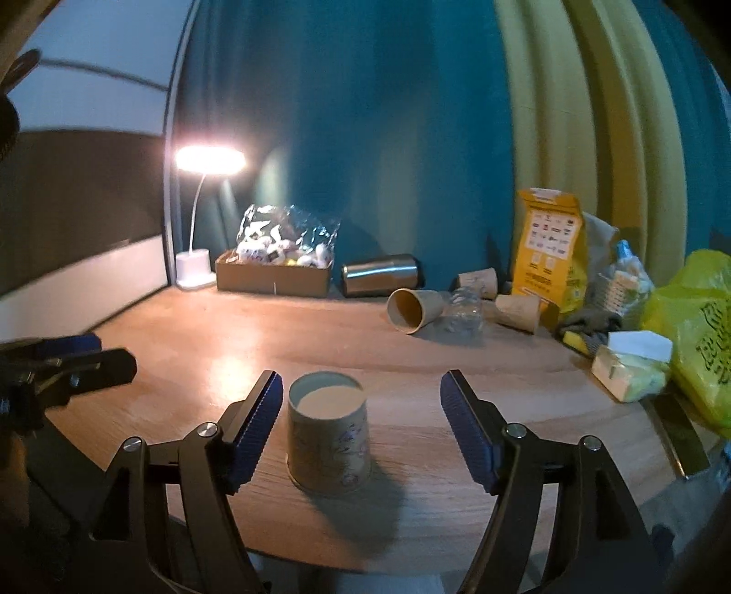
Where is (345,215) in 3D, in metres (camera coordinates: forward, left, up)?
(0.634, 0.040, 0.194)

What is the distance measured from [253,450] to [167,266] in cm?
66.7

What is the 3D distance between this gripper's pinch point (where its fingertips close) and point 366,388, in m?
0.19

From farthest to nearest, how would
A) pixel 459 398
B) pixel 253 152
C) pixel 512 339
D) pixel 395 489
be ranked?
pixel 253 152 > pixel 512 339 > pixel 395 489 > pixel 459 398

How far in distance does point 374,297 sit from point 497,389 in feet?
1.12

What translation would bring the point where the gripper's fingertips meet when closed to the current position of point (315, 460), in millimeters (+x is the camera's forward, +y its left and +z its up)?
(40, 33, -74)

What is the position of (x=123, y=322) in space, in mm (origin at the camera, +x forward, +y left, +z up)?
(386, 450, -43)

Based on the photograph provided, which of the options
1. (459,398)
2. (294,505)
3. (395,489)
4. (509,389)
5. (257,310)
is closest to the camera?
(459,398)

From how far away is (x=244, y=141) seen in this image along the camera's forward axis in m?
0.54

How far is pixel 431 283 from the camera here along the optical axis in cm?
66.0

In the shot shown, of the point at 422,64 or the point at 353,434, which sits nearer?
the point at 353,434

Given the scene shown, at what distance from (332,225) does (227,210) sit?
0.26 meters

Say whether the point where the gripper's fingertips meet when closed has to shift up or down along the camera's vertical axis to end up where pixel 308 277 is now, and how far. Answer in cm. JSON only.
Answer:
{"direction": "up", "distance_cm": 8.1}

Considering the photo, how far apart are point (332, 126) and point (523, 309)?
539mm

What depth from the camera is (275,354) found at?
14.37 inches

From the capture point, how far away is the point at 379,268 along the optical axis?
1.871ft

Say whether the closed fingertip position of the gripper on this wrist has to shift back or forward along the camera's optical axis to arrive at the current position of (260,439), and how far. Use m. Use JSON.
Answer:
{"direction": "back", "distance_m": 0.042}

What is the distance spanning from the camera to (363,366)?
35.4cm

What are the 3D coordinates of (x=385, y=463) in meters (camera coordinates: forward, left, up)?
(0.212, -0.019, -0.140)

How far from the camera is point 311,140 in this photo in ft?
1.81

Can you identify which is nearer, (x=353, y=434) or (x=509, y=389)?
(x=353, y=434)

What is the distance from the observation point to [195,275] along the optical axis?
1.916 feet

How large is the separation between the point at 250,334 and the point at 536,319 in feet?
1.54

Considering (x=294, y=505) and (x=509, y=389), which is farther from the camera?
(x=509, y=389)

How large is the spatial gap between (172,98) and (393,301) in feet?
2.29

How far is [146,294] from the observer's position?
498 mm

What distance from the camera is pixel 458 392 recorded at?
0.10 m
